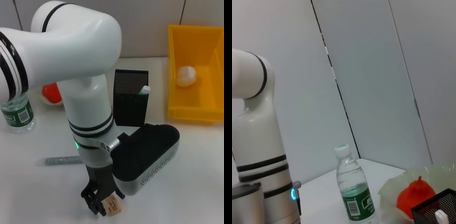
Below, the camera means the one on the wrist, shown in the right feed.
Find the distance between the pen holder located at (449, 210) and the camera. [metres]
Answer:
0.417 m.
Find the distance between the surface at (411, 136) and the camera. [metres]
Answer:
0.748 m.
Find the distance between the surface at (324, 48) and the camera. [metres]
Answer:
1.023 m.
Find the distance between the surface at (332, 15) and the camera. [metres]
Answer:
0.913 m.
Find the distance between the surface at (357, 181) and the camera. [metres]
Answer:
0.575 m.
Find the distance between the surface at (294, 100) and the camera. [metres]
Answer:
0.975 m.
